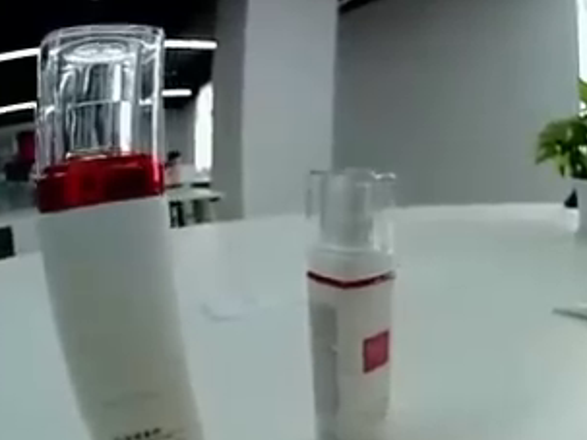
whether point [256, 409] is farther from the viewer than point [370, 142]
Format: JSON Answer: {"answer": false}
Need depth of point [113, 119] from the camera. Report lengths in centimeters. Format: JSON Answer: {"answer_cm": 10}
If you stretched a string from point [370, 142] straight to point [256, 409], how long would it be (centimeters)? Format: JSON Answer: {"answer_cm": 356}
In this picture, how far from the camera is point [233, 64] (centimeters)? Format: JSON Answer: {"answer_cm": 273}
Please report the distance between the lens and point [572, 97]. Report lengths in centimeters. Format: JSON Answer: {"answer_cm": 195}
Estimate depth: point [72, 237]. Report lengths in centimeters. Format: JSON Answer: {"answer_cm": 10}
